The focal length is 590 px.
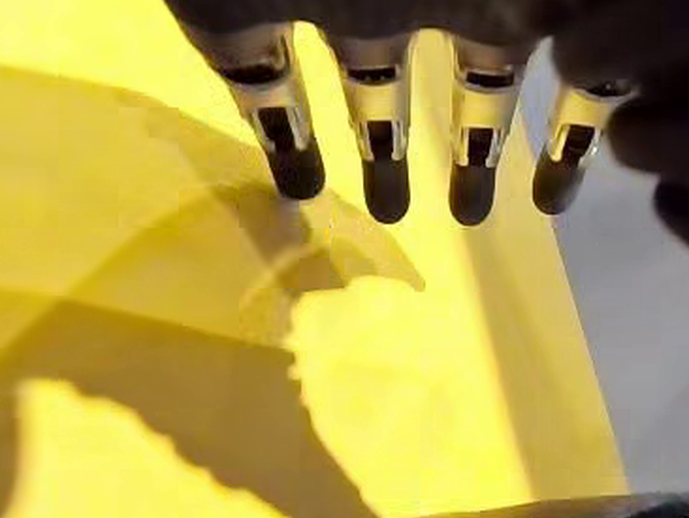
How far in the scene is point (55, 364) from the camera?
0.351 feet

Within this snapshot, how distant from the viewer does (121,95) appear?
137 millimetres

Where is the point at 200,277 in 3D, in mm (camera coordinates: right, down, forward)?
(-30, 5, 133)

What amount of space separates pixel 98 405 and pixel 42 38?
2.81 inches

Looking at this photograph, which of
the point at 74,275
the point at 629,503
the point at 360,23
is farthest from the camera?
the point at 629,503

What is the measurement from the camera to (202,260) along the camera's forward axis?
13.6 cm

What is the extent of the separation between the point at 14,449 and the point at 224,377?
0.039 metres

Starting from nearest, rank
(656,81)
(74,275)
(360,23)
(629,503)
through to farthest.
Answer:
(656,81), (360,23), (74,275), (629,503)

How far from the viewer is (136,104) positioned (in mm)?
140

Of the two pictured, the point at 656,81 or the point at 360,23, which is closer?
the point at 656,81

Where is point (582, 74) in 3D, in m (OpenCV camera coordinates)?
(0.027, -0.021, 0.068)

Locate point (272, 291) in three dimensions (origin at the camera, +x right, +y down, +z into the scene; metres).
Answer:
(-0.017, 0.008, 0.147)

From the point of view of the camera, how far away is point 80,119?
12.9cm

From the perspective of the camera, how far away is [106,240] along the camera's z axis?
12.3cm

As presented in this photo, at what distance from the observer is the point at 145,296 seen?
0.404 ft

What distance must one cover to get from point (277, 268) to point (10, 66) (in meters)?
0.063

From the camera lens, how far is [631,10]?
0.182ft

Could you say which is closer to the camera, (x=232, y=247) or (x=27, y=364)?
(x=27, y=364)

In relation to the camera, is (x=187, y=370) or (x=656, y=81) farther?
(x=187, y=370)

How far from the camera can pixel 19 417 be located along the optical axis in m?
0.100

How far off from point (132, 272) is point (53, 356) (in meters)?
0.023

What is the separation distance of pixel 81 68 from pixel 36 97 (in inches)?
0.52

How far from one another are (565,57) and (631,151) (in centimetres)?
1.3
